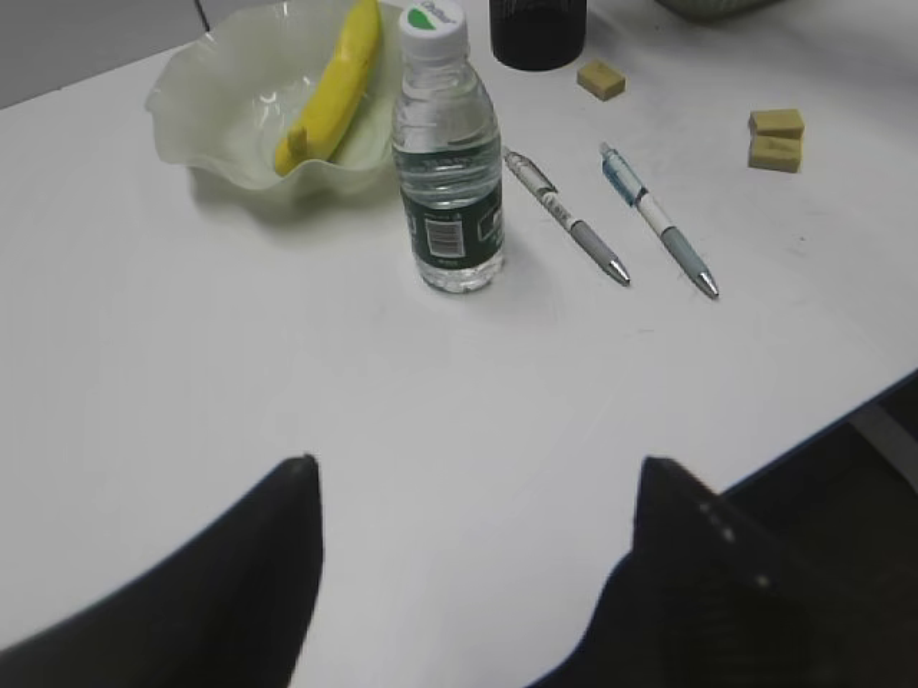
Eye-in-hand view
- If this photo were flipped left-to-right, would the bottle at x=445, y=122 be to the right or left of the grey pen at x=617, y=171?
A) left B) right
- B)
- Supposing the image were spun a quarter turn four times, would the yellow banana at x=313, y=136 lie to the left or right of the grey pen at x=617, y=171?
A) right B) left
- B)
